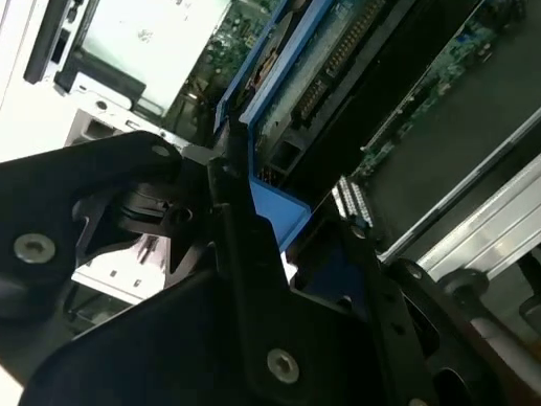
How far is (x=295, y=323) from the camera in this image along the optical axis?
78 millimetres

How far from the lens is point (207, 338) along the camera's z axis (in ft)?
0.242

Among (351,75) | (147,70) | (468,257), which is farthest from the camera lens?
(468,257)

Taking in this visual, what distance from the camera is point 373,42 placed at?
0.112 meters

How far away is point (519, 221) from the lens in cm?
59.6

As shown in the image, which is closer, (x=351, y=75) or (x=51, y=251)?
(x=51, y=251)

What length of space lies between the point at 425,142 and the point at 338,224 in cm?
35.4

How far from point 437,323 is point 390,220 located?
0.316 meters

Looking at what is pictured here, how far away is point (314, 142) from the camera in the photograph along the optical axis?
12.6 centimetres

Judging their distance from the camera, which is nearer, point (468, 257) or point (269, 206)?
point (269, 206)

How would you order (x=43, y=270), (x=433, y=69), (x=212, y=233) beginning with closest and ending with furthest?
(x=43, y=270) → (x=212, y=233) → (x=433, y=69)

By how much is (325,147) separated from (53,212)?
0.257 ft

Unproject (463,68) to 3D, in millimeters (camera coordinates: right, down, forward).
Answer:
(206, -144, 448)

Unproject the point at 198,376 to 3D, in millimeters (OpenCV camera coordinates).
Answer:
(-12, 28, 67)

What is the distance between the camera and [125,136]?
0.107 meters

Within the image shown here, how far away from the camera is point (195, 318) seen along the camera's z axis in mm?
76

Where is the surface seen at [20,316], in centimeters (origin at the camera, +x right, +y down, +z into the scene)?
(-4.2, 1.9, 6.7)

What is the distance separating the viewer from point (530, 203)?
0.579 m

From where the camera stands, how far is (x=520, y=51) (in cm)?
38.5

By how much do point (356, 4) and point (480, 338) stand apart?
0.096 metres

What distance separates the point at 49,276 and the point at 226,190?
0.176 ft

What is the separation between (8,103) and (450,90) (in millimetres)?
507

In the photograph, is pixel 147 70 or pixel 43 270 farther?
pixel 147 70
